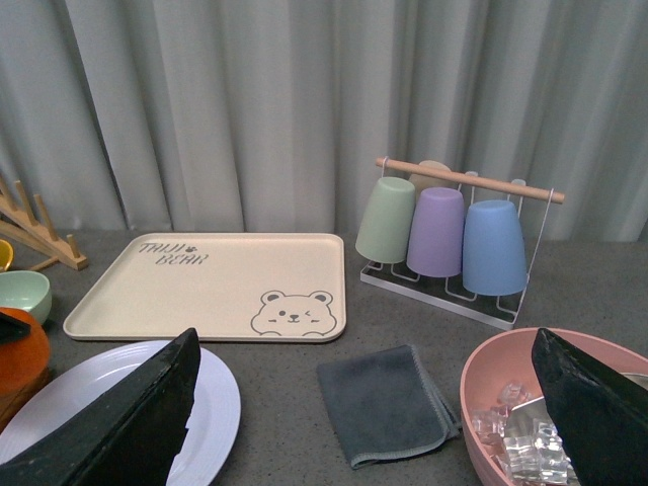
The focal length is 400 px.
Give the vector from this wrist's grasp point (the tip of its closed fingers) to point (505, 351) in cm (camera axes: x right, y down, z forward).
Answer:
(17.0, 8.0, 29.3)

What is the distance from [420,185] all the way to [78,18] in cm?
55.7

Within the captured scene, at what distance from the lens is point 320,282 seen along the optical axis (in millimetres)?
637

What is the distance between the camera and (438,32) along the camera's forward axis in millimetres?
626

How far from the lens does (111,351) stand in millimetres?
464

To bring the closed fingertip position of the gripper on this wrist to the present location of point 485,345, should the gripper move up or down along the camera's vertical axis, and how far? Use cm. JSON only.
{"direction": "down", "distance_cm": 6.9}

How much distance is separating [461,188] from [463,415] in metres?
0.342

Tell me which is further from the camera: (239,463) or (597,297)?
(597,297)

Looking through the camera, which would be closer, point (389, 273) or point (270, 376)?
point (270, 376)

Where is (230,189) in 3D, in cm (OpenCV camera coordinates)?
(-17.3, -10.7, 74.1)

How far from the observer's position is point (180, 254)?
0.715 meters

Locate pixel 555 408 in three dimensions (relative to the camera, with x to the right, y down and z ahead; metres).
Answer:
(0.053, 0.037, 0.091)

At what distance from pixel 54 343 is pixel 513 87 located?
77.7 centimetres

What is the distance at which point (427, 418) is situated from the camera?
409 millimetres

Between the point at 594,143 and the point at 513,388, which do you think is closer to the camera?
the point at 513,388

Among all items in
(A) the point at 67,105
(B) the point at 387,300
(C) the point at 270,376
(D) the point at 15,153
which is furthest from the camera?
(D) the point at 15,153

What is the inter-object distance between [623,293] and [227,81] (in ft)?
2.309

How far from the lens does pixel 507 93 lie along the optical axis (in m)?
0.657

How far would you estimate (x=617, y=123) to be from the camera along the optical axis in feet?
2.196

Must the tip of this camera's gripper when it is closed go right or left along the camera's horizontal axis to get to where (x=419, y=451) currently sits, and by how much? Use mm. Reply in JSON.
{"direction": "right", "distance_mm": 82}

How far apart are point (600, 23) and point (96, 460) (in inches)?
31.22

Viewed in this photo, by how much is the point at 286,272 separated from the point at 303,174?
182mm

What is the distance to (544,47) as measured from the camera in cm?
61.2

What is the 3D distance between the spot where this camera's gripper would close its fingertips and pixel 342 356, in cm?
41.5

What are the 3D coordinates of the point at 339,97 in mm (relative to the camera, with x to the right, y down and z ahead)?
(25, -252, 674)

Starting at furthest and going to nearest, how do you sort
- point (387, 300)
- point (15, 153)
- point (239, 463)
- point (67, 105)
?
point (15, 153) → point (67, 105) → point (387, 300) → point (239, 463)

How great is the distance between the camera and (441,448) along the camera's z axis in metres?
0.389
